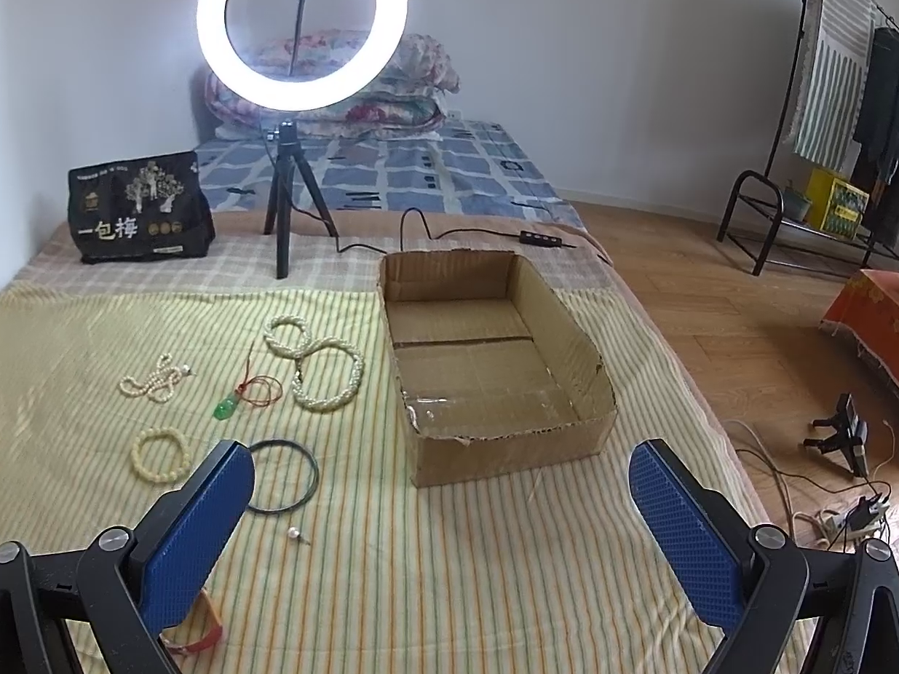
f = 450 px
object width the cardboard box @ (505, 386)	18.4 centimetres
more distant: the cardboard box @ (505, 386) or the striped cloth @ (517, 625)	the cardboard box
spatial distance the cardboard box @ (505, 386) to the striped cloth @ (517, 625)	22.6 centimetres
